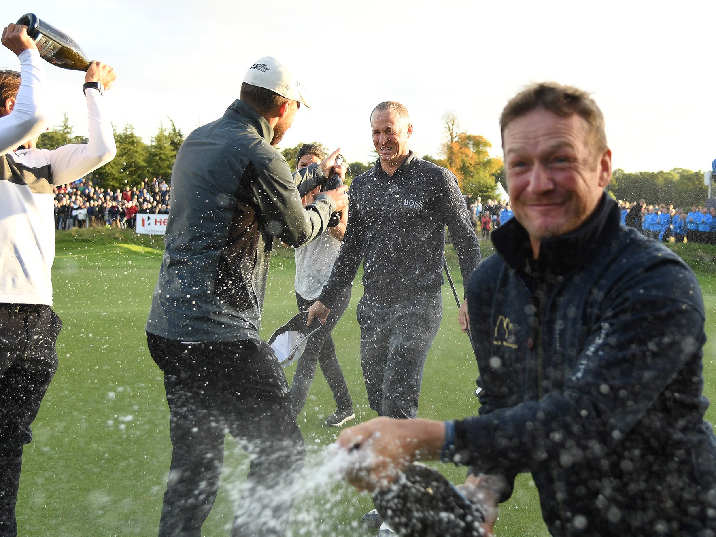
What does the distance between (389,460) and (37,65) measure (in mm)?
2711

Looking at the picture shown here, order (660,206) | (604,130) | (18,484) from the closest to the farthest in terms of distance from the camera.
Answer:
1. (604,130)
2. (18,484)
3. (660,206)

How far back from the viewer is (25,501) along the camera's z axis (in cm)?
393

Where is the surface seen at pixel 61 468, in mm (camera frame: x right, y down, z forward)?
(-1895, 1280, 4411)

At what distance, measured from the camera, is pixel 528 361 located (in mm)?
1958

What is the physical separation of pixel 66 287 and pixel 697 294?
46.8 ft

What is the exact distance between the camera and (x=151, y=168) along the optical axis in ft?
154

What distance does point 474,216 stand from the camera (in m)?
32.0

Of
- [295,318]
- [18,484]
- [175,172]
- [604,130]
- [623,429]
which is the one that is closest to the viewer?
[623,429]

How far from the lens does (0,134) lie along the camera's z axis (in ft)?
9.97

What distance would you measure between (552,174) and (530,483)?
10.3ft

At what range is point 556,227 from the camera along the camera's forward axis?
1.86m

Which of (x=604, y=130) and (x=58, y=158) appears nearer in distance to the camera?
(x=604, y=130)

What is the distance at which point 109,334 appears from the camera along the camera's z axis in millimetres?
8824

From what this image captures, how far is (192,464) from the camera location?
3.09 metres

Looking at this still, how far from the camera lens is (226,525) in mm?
3769

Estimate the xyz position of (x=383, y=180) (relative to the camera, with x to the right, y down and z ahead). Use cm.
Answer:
(18, -60, 474)

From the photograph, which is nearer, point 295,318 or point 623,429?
point 623,429

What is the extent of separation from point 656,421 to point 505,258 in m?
0.59

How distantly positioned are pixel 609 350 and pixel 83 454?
405cm

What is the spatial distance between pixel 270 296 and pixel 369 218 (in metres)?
9.55

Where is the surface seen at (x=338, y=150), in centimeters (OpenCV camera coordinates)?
(-12, -71, 422)

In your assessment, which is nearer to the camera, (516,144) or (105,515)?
(516,144)
